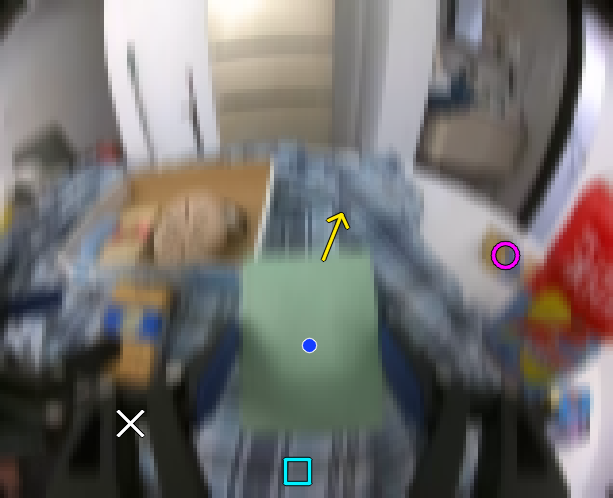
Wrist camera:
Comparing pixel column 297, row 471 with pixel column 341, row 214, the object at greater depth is pixel column 341, row 214.
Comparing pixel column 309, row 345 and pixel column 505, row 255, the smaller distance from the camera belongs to pixel column 309, row 345.
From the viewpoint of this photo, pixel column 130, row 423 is 50 mm away.
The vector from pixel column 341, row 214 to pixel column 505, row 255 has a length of 197 mm.
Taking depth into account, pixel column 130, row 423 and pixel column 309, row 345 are 85 mm apart.
